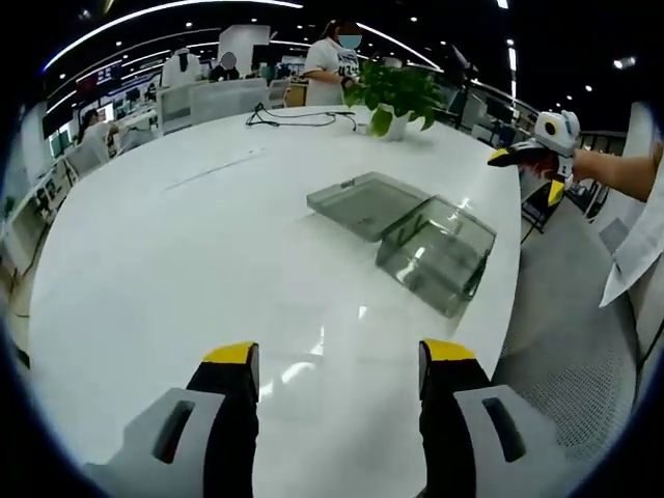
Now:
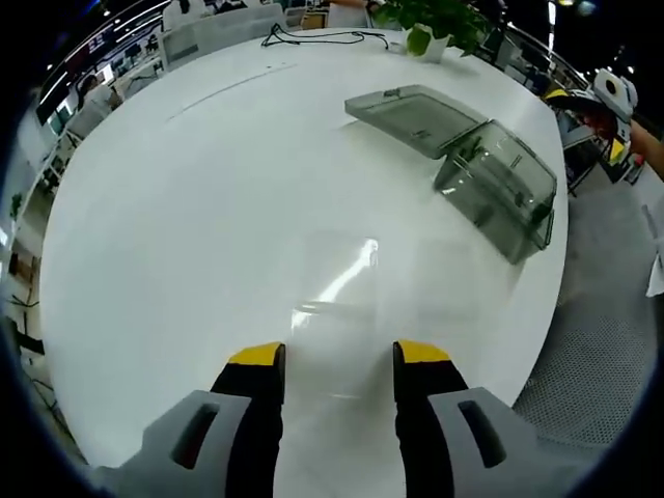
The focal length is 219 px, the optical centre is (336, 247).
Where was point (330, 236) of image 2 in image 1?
[289, 307]
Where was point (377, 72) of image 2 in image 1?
[340, 158]
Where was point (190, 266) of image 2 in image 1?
[183, 322]
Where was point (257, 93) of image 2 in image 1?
[238, 180]
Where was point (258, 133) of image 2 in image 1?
[238, 220]
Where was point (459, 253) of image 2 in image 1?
[394, 316]
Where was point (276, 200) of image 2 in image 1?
[250, 279]
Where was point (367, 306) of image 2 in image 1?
[317, 357]
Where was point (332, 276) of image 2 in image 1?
[290, 336]
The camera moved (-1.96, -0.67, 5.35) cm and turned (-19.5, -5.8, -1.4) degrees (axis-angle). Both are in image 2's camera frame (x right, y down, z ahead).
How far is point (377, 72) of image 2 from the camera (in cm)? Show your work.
In image 1: (340, 158)
Lens distortion: too large to triangulate
Estimated depth ≈ 32.4 cm
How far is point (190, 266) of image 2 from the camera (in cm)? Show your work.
In image 1: (183, 322)
Lens distortion: too large to triangulate
Estimated depth ≈ 14.0 cm
